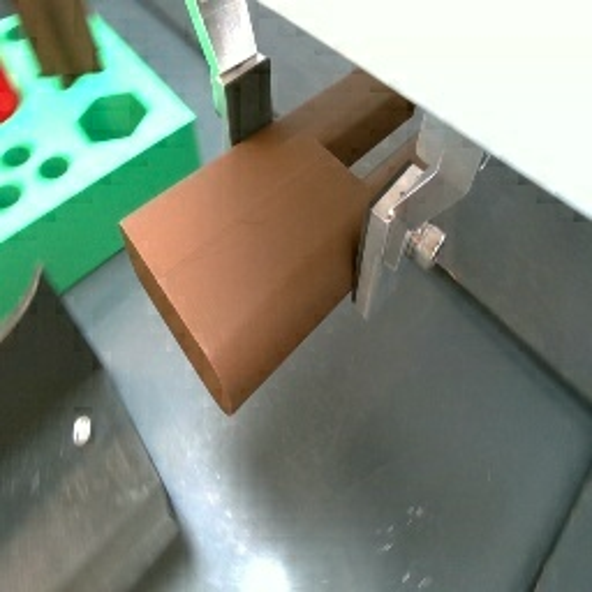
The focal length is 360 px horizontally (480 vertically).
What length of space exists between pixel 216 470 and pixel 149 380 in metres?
0.063

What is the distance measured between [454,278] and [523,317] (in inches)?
1.79

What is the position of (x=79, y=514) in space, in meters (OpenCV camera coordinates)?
(-0.107, 0.084, 0.183)

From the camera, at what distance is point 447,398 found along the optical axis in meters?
0.218

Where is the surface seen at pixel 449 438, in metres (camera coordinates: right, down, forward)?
(0.093, 0.062, 0.207)

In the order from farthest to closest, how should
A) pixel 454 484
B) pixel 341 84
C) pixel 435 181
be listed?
pixel 454 484 > pixel 341 84 > pixel 435 181

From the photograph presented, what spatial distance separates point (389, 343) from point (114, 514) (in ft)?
0.574

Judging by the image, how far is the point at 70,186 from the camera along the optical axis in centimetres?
23.2

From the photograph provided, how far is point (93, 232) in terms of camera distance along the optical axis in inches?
9.83

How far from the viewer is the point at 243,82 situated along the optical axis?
14.1 centimetres

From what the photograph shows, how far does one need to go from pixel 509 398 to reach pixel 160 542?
0.203m

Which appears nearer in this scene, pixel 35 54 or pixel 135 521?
pixel 135 521

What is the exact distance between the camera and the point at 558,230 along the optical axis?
214 millimetres

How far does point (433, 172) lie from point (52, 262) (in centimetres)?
24.1

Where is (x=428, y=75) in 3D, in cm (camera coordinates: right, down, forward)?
(2.7, -3.2, 6.8)

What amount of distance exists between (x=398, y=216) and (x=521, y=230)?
0.164 meters

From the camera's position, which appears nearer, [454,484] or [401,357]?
[454,484]

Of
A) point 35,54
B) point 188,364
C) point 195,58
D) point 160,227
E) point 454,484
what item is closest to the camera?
point 160,227

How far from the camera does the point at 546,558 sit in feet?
0.578

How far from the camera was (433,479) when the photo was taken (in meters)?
0.197

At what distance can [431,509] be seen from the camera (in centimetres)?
19.0

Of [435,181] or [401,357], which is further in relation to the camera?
[401,357]

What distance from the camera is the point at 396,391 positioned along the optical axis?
220 millimetres
